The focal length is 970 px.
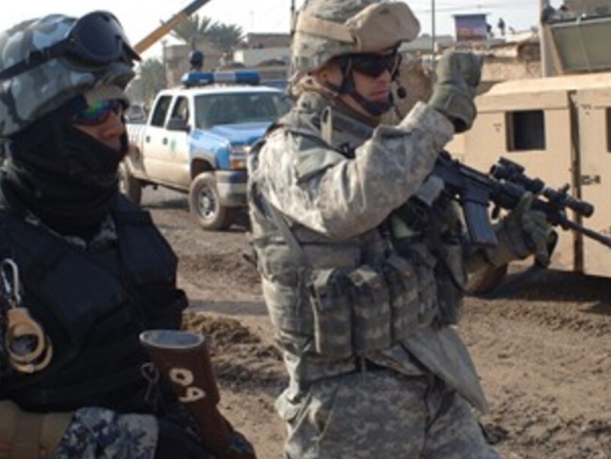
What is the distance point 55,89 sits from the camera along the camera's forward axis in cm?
199

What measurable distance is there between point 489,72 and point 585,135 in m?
7.46

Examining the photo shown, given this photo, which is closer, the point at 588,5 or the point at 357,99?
the point at 357,99

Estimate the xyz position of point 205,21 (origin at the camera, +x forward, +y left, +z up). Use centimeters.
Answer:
(5112, 529, 1098)

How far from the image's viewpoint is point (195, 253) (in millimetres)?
10382

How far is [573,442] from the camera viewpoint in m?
4.71

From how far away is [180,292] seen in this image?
230 centimetres

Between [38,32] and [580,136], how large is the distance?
575 centimetres

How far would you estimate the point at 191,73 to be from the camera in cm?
1357

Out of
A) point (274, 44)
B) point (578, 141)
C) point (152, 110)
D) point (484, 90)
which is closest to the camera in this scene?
point (578, 141)

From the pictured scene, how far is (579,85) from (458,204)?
4928 millimetres

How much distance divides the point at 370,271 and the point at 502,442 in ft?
8.72

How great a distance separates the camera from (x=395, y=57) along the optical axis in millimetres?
2622

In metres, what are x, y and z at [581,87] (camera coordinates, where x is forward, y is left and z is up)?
(7.19, -2.07, 1.06)

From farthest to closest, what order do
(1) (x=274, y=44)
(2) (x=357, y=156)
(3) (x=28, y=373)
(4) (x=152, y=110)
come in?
1. (1) (x=274, y=44)
2. (4) (x=152, y=110)
3. (2) (x=357, y=156)
4. (3) (x=28, y=373)

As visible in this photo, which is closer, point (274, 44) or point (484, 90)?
point (484, 90)

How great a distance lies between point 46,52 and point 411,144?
32.9 inches

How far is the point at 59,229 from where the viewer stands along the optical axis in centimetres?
206

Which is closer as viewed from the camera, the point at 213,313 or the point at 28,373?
the point at 28,373

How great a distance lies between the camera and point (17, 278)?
189cm

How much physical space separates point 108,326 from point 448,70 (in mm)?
1060

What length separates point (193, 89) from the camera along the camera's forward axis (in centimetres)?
1262

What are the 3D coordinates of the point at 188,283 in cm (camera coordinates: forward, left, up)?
(901, 109, -50)
